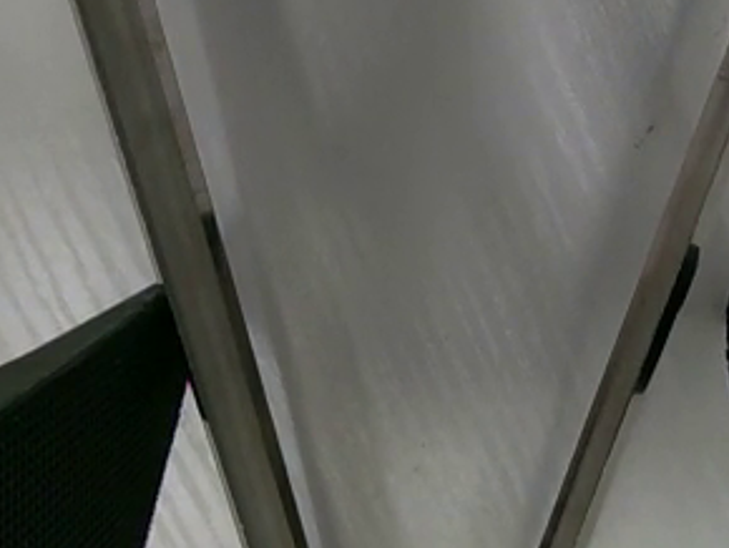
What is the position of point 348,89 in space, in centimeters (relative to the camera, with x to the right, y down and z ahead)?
(-0.2, -2.8, 14.6)

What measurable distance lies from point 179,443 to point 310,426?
0.023 metres

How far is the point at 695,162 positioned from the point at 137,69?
85 mm

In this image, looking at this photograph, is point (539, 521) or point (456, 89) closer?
point (456, 89)

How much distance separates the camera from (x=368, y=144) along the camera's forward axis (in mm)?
148

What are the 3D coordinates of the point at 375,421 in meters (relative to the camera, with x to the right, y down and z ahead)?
(0.002, 0.023, 0.163)

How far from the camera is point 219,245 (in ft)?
0.519

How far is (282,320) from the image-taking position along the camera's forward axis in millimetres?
161

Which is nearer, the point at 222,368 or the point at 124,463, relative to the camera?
the point at 124,463

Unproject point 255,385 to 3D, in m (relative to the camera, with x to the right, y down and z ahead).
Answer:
(-0.017, 0.018, 0.165)

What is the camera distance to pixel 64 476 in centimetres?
11.0

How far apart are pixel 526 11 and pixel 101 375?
75mm

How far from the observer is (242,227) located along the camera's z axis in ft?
0.514

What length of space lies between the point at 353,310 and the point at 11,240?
5.6 cm

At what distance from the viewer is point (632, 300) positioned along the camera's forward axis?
14.9 cm

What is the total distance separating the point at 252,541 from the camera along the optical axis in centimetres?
17.5

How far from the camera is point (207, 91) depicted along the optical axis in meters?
0.150

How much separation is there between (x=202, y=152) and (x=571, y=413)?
0.232 ft

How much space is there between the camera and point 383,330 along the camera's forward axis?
15.8 centimetres

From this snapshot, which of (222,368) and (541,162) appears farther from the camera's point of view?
(222,368)
